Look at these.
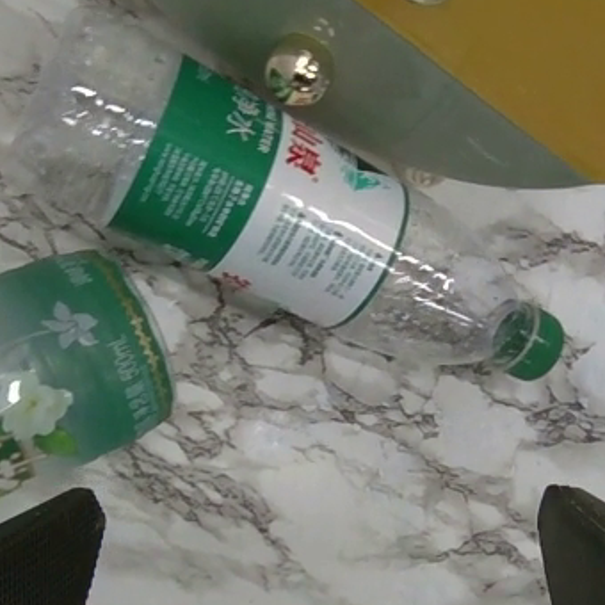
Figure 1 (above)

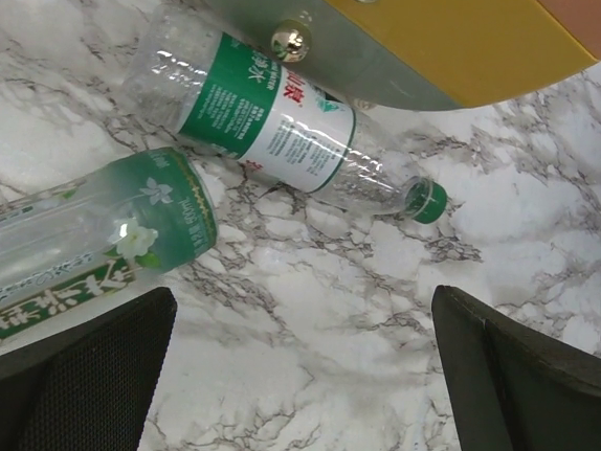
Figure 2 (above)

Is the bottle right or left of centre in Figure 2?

Left

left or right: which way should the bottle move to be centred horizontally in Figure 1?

Right

